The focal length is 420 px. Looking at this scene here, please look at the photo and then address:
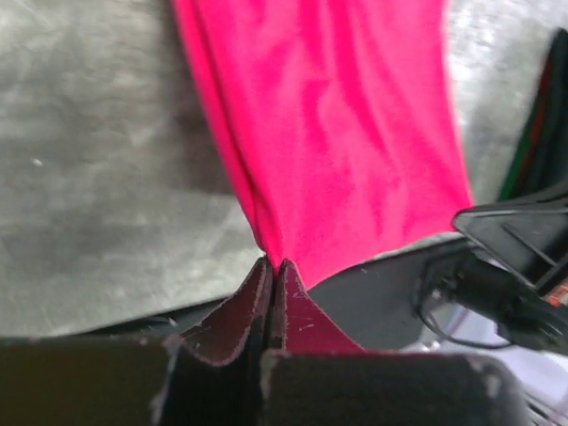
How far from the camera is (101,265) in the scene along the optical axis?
0.19 metres

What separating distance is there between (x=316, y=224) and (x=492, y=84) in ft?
0.97

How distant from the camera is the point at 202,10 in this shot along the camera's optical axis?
17.4 cm

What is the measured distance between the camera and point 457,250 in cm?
47.7

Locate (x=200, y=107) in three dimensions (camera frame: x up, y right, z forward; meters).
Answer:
(0.050, -0.040, 0.200)

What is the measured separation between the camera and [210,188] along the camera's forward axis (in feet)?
0.72

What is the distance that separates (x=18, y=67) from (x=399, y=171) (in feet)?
0.74

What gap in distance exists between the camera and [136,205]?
194mm

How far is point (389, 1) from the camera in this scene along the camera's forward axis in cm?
26.2

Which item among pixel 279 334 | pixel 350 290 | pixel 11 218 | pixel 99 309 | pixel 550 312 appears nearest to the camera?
pixel 279 334

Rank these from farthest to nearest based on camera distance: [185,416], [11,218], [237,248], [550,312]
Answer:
[550,312]
[237,248]
[11,218]
[185,416]

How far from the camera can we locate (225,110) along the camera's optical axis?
190 mm

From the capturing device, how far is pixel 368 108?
260 mm

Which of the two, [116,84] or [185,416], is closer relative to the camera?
[185,416]

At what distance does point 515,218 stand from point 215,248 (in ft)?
0.69

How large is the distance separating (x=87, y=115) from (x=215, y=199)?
77mm

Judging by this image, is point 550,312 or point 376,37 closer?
point 376,37

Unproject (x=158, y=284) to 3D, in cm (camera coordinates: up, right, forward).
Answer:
(-3.7, -6.5, 21.7)

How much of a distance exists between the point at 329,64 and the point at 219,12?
78mm

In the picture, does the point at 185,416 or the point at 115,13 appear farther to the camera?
the point at 115,13

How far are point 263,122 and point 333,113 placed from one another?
55mm

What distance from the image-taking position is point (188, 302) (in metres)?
0.23

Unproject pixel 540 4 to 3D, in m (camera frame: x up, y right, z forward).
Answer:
(0.221, 0.273, 0.435)
